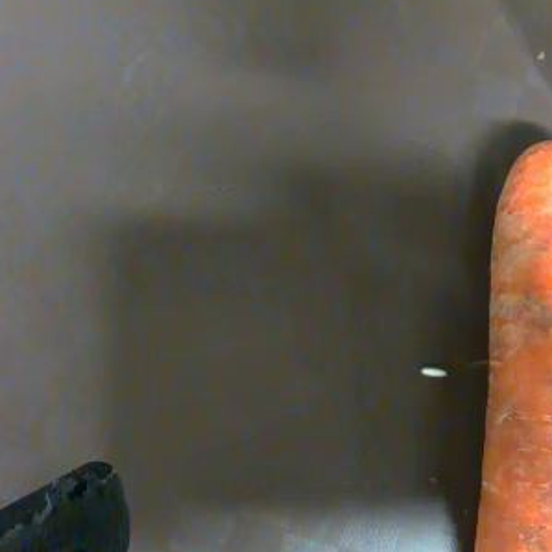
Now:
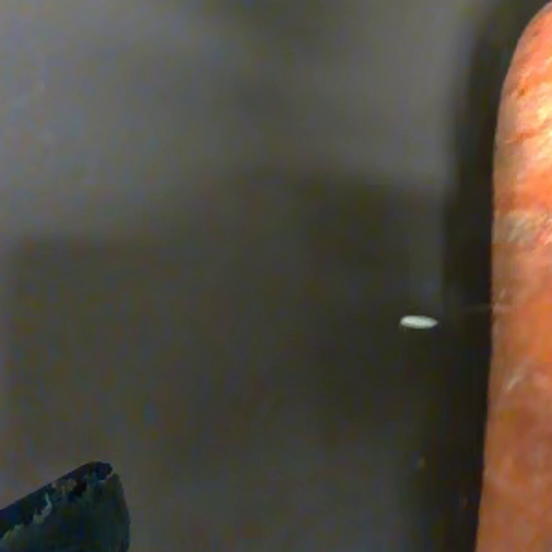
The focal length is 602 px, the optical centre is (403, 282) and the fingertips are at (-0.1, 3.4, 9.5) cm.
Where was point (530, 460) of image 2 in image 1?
[514, 472]
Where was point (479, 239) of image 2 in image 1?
[480, 313]
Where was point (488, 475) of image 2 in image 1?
[484, 485]
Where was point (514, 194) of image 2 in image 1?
[504, 283]
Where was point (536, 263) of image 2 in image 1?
[519, 332]
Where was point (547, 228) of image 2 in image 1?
[526, 307]
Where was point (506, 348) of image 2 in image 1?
[498, 391]
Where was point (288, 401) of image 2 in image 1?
[335, 426]
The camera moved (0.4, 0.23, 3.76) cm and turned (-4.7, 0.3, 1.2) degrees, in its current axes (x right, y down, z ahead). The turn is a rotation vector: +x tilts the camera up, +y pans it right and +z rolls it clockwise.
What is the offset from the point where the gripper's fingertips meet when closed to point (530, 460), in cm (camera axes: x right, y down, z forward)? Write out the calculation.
Match in image 1: (514, 472)
Lens distortion: small
Without the rotation = (514, 472) rotated by (4.7, -0.3, -1.2) degrees = (512, 417)
Parallax in y = 417 - 460 = -43 px
Pixels from centre = 417 - 282 = 135 px
Depth = (focal length * move down - pixels from centre * move ahead) / parallax = (602 * 0.23 - 135 * 3.76) / (-43) = (138.46 - 507.6) / (-43) = -369.14 / (-43) = 8.6 cm
Right of the camera = (x - centre x) * depth / focal length = (530 - 403) * 8.6 / 602 = 1.8 cm
Down from the camera = (y - centre y) * depth / focal length = (460 - 282) * 8.6 / 602 = 2.5 cm
From the fingertips = (right, down, depth) - fingertips = (1.8, 2.5, 8.6) - (-0.1, 3.4, 9.5) = (1.9, -0.9, -0.9) cm
Is that point where the fingertips would close? maybe
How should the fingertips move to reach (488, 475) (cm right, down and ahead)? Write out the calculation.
Match in image 1: (484, 485)
Lens distortion: small
Without the rotation = (484, 485) rotated by (4.7, -0.3, -1.2) degrees = (483, 430)
Parallax in y = 430 - 475 = -45 px
Pixels from centre = 430 - 282 = 148 px
Depth = (focal length * move down - pixels from centre * move ahead) / parallax = (602 * 0.23 - 148 * 3.76) / (-45) = (138.46 - 556.48) / (-45) = -418.02 / (-45) = 9.3 cm
Right of the camera = (x - centre x) * depth / focal length = (488 - 403) * 9.3 / 602 = 1.3 cm
Down from the camera = (y - centre y) * depth / focal length = (475 - 282) * 9.3 / 602 = 3.0 cm
From the fingertips = (right, down, depth) - fingertips = (1.3, 3.0, 9.3) - (-0.1, 3.4, 9.5) = (1.4, -0.4, -0.2) cm
Is that point where the fingertips would close? yes
